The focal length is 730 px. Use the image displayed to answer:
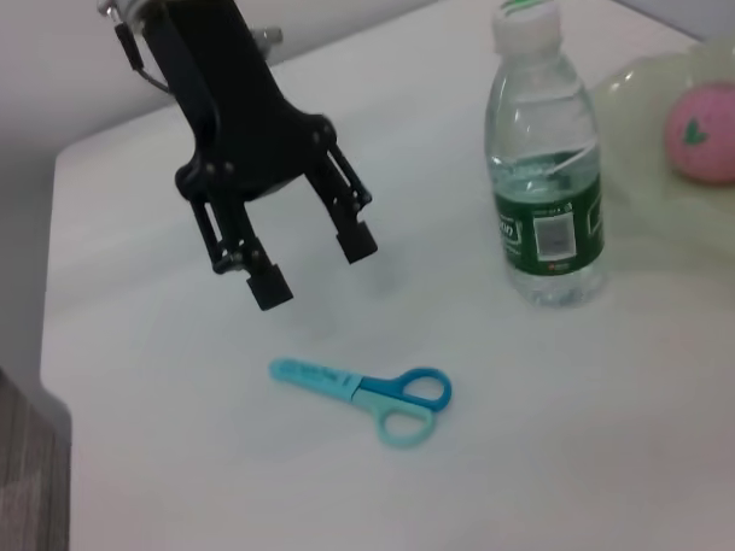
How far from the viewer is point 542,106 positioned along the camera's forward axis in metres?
0.369

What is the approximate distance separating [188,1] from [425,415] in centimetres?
25.2

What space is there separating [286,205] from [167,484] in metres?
0.272

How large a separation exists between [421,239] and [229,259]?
0.187 metres

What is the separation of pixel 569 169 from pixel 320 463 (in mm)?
207

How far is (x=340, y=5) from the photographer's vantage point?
866 mm

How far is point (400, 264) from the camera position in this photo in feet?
1.708

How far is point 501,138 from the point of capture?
385 millimetres

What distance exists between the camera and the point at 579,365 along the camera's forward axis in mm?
410

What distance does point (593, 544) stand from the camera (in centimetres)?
33.1

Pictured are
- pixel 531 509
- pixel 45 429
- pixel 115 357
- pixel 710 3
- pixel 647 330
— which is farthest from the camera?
pixel 45 429

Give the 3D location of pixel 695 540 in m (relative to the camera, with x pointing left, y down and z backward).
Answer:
(-0.143, 0.116, -0.321)

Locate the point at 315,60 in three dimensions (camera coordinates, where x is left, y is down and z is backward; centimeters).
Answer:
(6.0, -24.9, -84.7)

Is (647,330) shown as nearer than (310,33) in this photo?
Yes

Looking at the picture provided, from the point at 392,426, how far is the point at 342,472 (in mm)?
38

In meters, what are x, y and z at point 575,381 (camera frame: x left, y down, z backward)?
(-0.114, 0.058, -0.402)

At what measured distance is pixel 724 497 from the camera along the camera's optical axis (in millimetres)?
332

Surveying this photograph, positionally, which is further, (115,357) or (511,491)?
(115,357)

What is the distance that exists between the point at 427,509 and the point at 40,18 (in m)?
0.675

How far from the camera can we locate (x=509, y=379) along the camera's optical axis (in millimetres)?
415

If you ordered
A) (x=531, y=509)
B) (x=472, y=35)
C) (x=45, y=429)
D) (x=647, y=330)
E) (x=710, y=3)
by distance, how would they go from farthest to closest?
(x=45, y=429), (x=472, y=35), (x=710, y=3), (x=647, y=330), (x=531, y=509)

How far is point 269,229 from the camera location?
1.967 ft

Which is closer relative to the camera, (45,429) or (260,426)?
(260,426)
